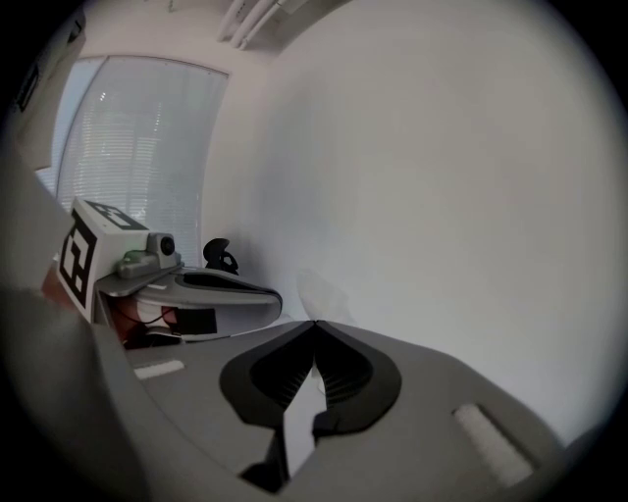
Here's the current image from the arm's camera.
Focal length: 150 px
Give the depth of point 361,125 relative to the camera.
Looks like 394 millimeters.
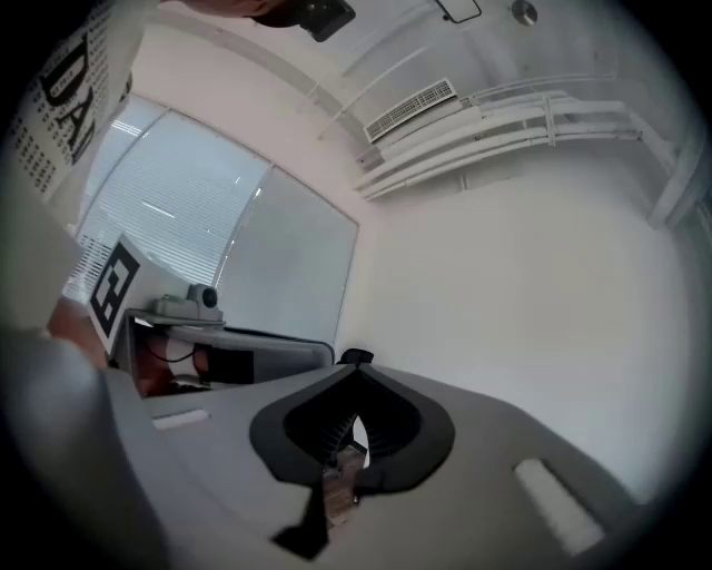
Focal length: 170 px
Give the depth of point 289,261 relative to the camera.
Looks like 1553 millimeters.
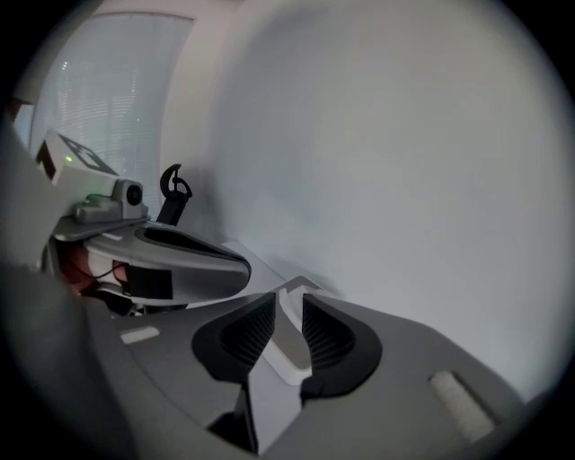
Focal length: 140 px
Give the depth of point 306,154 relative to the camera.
Looks like 257 millimeters.
